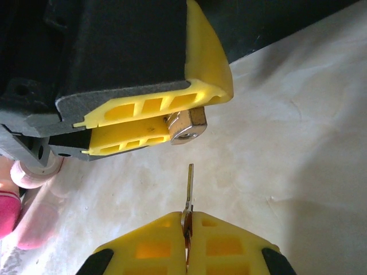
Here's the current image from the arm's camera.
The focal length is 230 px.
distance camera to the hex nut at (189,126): 3.7 inches
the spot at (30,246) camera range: 11.6 inches
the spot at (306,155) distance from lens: 3.6 inches
